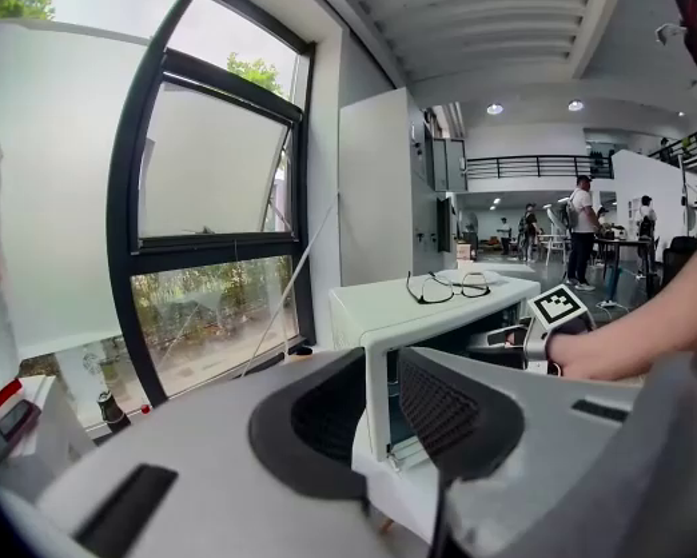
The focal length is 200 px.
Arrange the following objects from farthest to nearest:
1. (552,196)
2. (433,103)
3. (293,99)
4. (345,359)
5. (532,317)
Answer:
(552,196) → (433,103) → (293,99) → (532,317) → (345,359)

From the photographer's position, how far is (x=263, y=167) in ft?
3.71

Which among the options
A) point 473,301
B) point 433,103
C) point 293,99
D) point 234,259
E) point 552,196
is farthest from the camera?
point 552,196

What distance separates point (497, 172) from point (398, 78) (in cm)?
514.7

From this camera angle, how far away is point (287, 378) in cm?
7.4

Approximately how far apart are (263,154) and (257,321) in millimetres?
1035

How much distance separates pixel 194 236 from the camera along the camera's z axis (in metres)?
0.77

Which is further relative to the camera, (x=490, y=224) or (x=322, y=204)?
(x=490, y=224)

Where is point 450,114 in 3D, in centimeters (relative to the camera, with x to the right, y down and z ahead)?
(278.1, -465.4, 407.3)

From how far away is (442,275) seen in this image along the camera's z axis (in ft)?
1.49

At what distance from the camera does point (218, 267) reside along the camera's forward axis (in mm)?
969

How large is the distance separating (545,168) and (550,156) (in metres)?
0.40

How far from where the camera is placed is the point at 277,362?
122.7cm

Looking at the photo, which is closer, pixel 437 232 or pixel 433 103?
pixel 437 232

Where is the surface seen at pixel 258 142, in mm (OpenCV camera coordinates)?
(-568, -792, 1009)

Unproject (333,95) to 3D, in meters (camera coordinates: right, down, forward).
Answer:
(-0.133, -1.088, 0.923)

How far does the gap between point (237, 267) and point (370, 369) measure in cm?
105.1

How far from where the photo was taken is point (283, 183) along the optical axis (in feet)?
3.90

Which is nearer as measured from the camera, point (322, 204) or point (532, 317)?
point (532, 317)

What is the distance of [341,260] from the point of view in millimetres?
1117

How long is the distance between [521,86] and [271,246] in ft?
8.70

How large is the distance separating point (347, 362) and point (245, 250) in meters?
1.02

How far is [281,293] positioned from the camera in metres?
1.37
